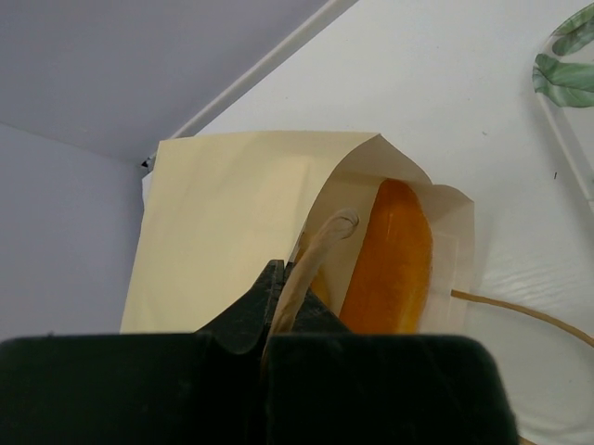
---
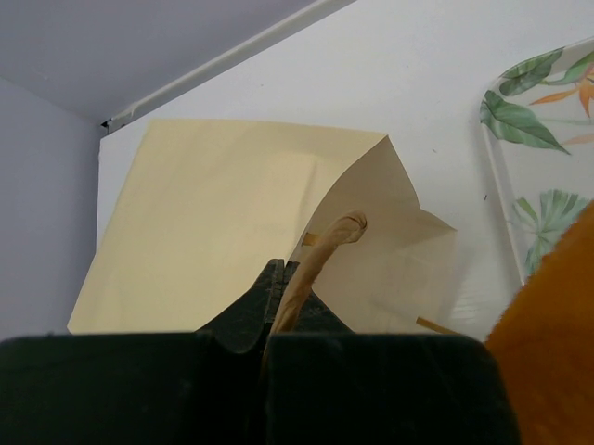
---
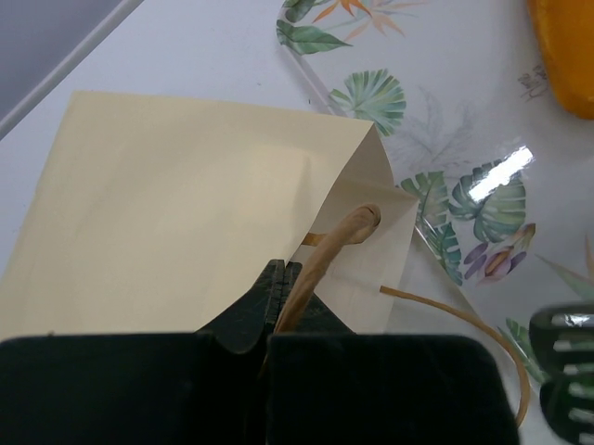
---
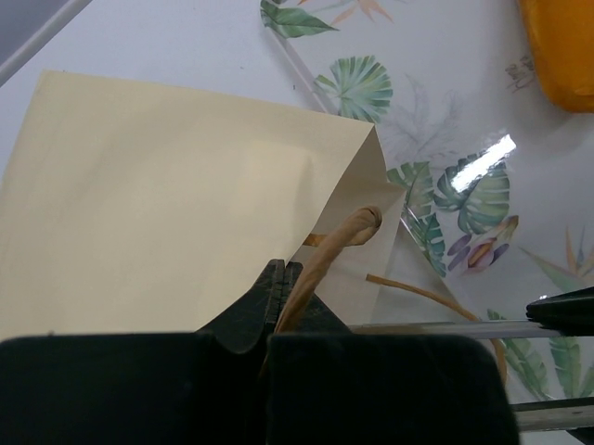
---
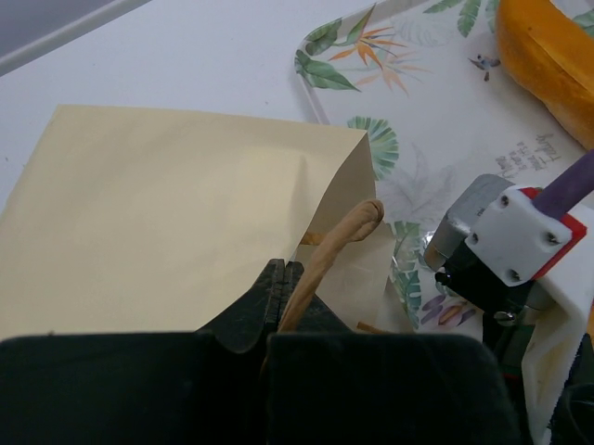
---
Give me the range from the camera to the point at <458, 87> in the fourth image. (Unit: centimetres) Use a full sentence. The point at <458, 87> in the fourth image sits 29.1 cm from the camera.
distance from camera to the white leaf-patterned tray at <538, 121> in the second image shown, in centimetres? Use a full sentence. Measured from the camera, the white leaf-patterned tray at <538, 121> in the second image shown is 28.4 cm away.
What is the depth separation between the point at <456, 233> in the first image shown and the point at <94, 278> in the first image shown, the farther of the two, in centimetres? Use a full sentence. Relative to the point at <456, 233> in the first image shown, the point at <94, 278> in the first image shown is further back by 22.1 cm.
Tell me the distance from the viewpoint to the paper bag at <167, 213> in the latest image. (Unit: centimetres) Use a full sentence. Along the camera's viewing axis, the paper bag at <167, 213> in the latest image is 21.8 cm out.
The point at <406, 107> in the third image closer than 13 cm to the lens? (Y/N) N
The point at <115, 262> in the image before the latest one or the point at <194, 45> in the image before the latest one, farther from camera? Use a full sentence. Given the point at <115, 262> in the image before the latest one and the point at <194, 45> in the image before the latest one, the farther one from the lens is the point at <194, 45> in the image before the latest one.
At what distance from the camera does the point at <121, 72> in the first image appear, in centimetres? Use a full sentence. The point at <121, 72> in the first image has a depth from the camera of 45.5 cm.
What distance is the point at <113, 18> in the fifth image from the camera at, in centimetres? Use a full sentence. The depth at the point at <113, 18> in the fifth image is 45.5 cm.
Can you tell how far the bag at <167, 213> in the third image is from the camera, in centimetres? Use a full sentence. From where the picture was taken, the bag at <167, 213> in the third image is about 21.8 cm away.
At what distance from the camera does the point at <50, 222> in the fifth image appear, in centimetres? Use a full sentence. The point at <50, 222> in the fifth image is at a depth of 25.6 cm.
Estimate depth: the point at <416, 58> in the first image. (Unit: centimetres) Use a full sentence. The range from the camera to the point at <416, 58> in the first image is 33.1 cm.
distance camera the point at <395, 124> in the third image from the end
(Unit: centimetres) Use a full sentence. The distance between the lens and the point at <395, 124> in the third image from the end is 31.1 cm.
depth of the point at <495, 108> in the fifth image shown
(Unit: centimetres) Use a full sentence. The distance between the camera and the point at <495, 108> in the fifth image shown comes out to 34.1 cm.
